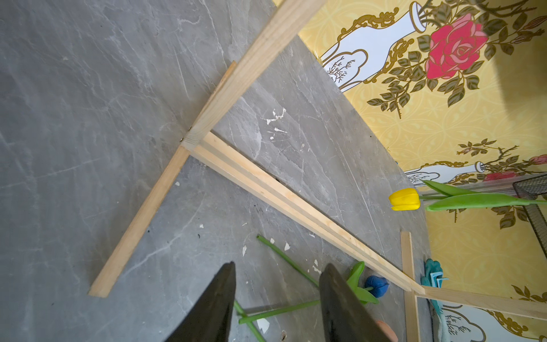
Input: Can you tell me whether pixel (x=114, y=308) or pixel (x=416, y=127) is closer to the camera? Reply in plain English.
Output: Of pixel (x=114, y=308) and pixel (x=416, y=127), nearest the camera position is pixel (x=114, y=308).
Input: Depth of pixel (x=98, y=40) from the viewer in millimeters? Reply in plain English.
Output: The camera depth at pixel (x=98, y=40) is 187 mm.
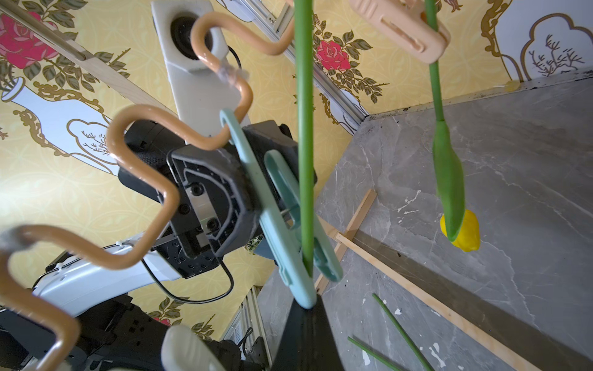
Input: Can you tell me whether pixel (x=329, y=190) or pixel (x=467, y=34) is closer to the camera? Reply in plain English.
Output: Of pixel (x=329, y=190) and pixel (x=467, y=34), nearest the camera position is pixel (x=467, y=34).
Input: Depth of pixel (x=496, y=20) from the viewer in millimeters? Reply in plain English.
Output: The camera depth at pixel (x=496, y=20) is 352 mm.
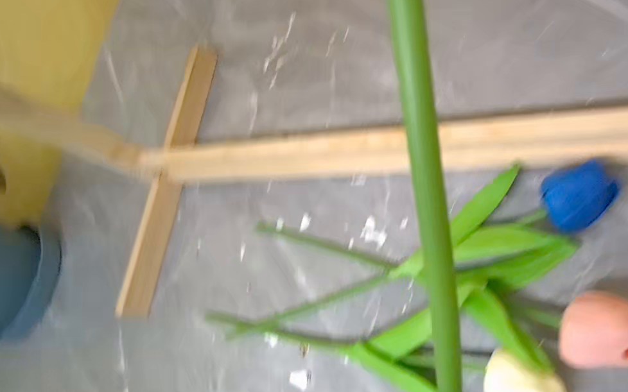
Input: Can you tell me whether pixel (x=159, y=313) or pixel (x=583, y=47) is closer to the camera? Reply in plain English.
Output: Of pixel (x=159, y=313) and pixel (x=583, y=47), nearest the camera position is pixel (x=583, y=47).
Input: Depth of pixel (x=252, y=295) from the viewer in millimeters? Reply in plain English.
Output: The camera depth at pixel (x=252, y=295) is 393 mm.
